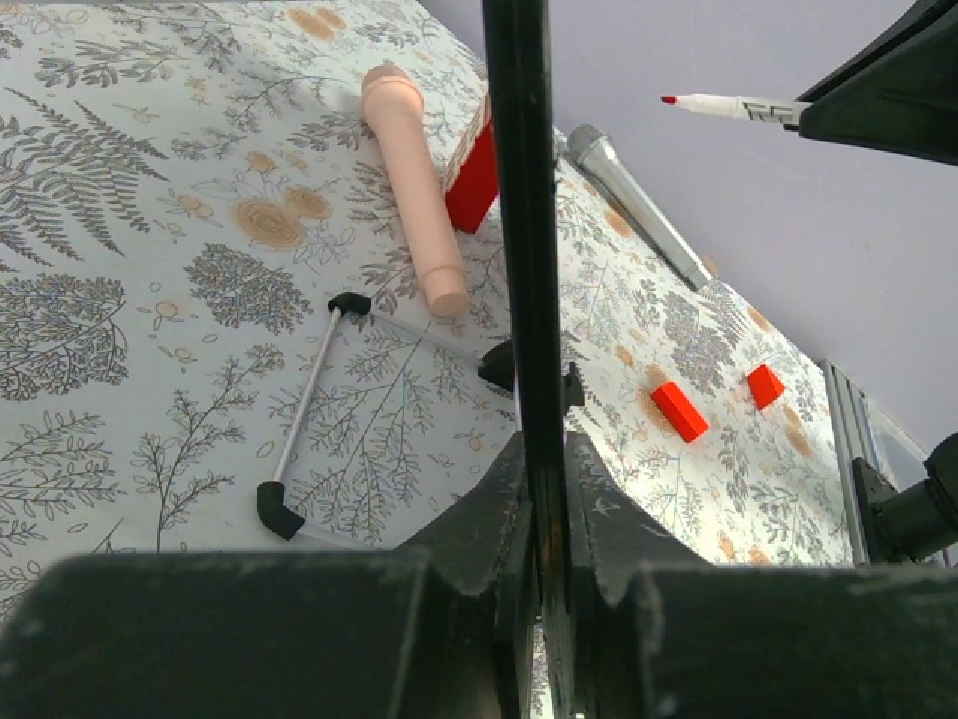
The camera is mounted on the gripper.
Q: Along the approach vector, what's the offset from the TCP to the marker?
A: 0.20 m
Q: Must the end effector translate rightward to align with the marker? (yes/no)
A: Yes
